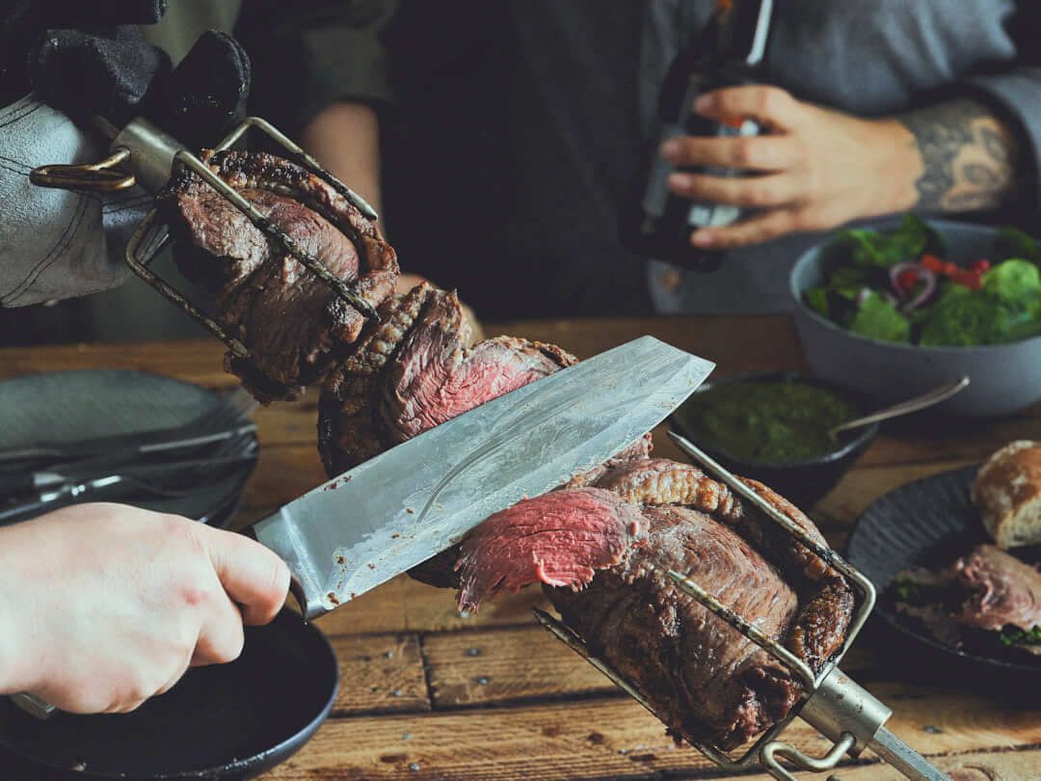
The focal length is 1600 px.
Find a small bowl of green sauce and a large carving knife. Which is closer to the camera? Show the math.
Small bowl of green sauce: pixel (777, 430), depth ≈ 103.8 cm
Large carving knife: pixel (473, 471), depth ≈ 69.7 cm
Comparison: 69.7 < 103.8
Closer: large carving knife
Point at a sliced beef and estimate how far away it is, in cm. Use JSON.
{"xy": [657, 611], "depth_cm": 67.8}
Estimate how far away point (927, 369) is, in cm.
109.9
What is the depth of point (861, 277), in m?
1.224
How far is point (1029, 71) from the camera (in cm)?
136.2
